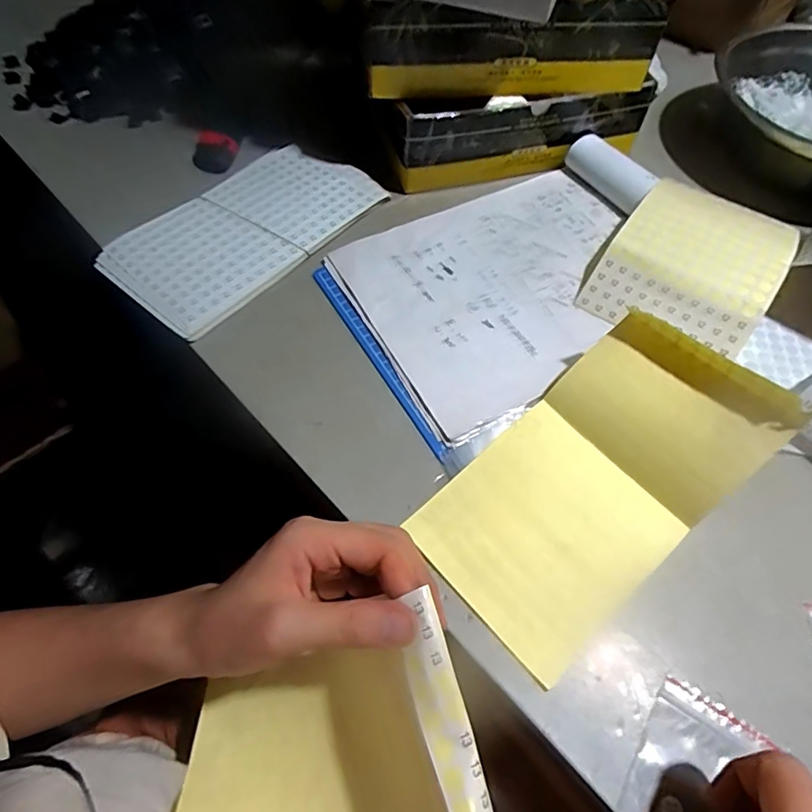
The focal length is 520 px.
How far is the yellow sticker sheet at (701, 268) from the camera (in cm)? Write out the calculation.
Endpoints: (609, 241), (771, 305)
True size ~ 14.4 cm
Size in the image = sqrt((771 - 609)**2 + (305 - 241)**2) = 174 px
Depth = focal length * true size / size in the image = 520 * 14.4 / 174 = 43.0 cm
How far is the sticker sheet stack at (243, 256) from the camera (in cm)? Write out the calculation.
Endpoints: (150, 313), (351, 166)
True size ~ 22.2 cm
Size in the image = sqrt((351 - 150)**2 + (313 - 166)**2) = 249 px
Depth = focal length * true size / size in the image = 520 * 22.2 / 249 = 46.4 cm
